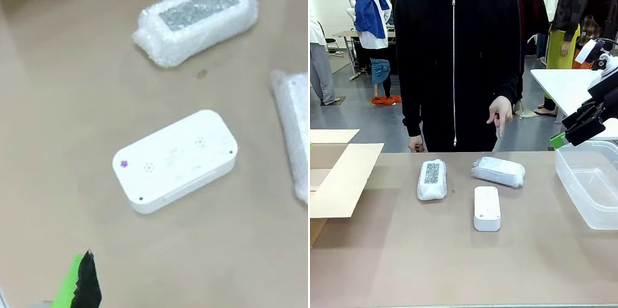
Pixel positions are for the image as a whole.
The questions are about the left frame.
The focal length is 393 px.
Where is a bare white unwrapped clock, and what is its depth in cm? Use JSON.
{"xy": [176, 159], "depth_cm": 43.0}
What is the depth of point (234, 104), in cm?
51.0
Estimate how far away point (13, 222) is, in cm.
45.2
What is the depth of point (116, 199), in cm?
46.3
